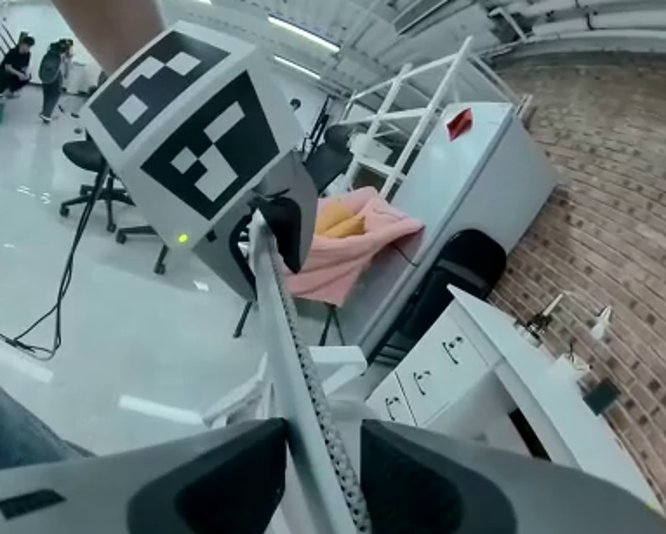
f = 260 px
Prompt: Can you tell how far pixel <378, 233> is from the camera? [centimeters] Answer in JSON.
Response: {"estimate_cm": 120}

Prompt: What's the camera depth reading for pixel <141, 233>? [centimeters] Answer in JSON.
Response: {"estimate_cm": 151}

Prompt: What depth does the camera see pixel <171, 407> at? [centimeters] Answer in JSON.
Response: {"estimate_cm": 77}

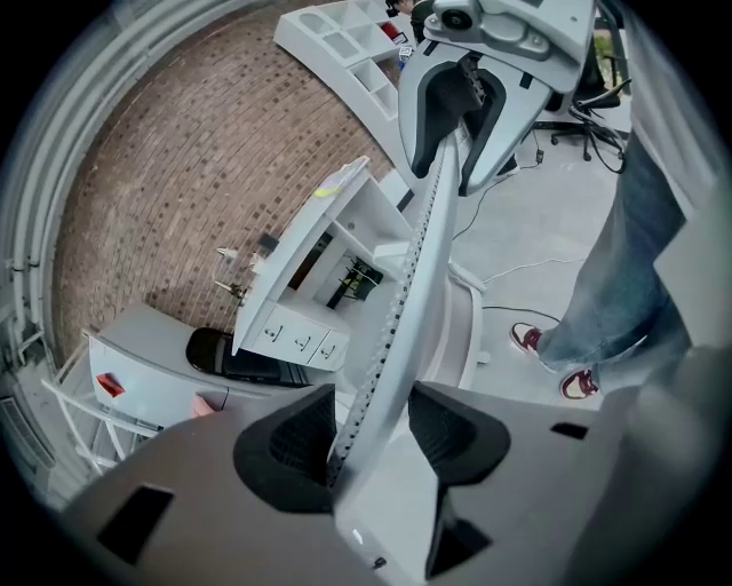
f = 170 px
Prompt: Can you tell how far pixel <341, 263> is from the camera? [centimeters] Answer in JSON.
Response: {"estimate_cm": 141}

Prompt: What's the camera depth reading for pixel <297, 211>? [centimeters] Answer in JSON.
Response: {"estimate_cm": 115}

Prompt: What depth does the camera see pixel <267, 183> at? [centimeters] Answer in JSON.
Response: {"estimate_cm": 96}

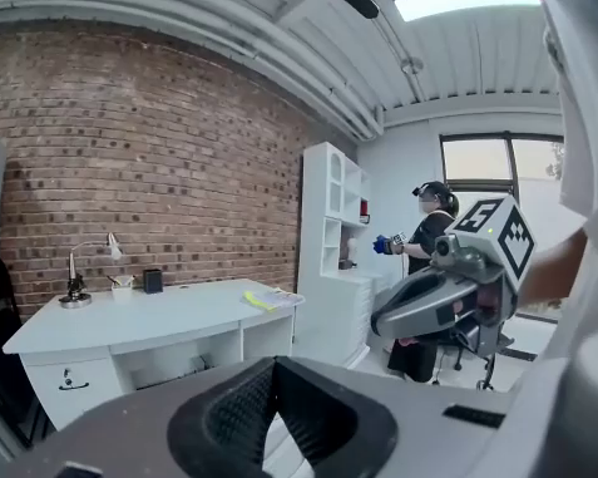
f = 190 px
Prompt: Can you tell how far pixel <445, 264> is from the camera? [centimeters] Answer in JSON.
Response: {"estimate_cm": 18}

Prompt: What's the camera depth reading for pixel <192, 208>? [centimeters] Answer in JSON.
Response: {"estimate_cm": 106}

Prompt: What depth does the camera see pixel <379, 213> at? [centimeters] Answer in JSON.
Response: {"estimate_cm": 249}

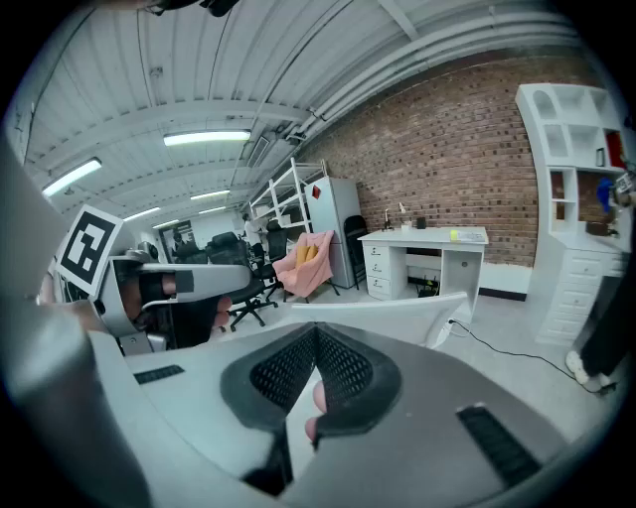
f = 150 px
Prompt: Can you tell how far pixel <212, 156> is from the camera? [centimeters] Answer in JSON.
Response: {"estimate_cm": 255}

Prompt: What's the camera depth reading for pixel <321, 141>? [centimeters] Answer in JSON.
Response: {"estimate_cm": 231}

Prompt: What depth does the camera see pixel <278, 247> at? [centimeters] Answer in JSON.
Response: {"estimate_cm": 236}

